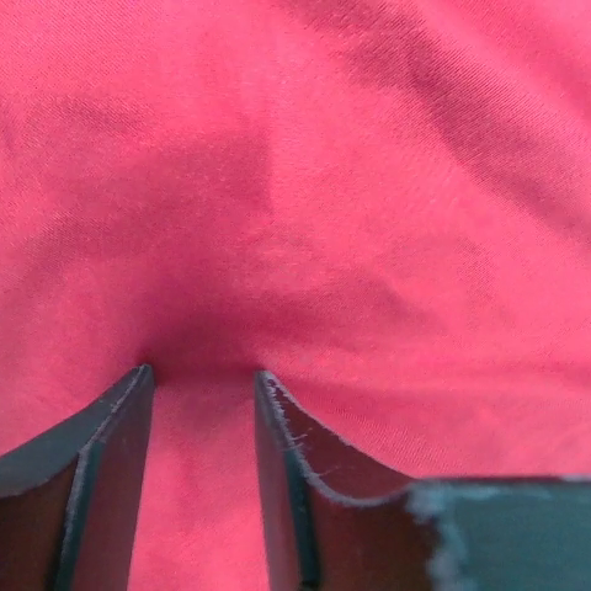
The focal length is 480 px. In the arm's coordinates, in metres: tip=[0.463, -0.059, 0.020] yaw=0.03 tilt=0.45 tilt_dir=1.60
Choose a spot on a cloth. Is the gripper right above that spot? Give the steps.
Cloth: at (347, 197)
Where the gripper would land: (202, 374)
Error right in the image ≈ 0.041 m
Error up in the image ≈ 0.056 m
Image right, in the arm's axes = (cos(yaw), sin(yaw)) = (cos(0.03), sin(0.03)) = (1.000, 0.030)
Image up, in the arm's axes = (-sin(yaw), cos(yaw)) = (-0.030, 1.000)
Move = error right × image right + error up × image up = 0.041 × (1.000, 0.030) + 0.056 × (-0.030, 1.000) = (0.039, 0.057) m
Target = tip + move = (0.463, -0.059) + (0.039, 0.057) = (0.502, -0.002) m
Distance to move = √(0.039² + 0.057²) = 0.069 m
Lined up (within 0.02 m)? 0.069 ≥ 0.02, so no
